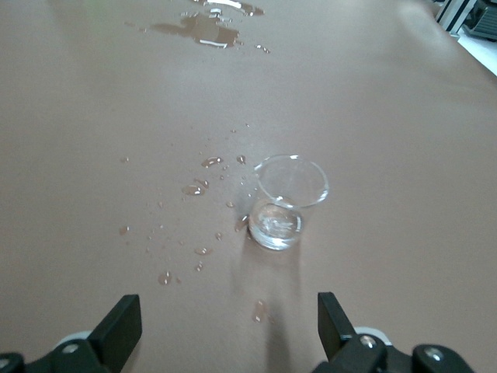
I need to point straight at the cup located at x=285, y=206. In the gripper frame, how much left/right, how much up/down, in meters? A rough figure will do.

Right: 0.04 m, up: 0.04 m.

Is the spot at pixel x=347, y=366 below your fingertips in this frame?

Yes.

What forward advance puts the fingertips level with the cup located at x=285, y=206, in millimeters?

61 mm.

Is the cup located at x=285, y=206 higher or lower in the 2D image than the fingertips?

Higher.

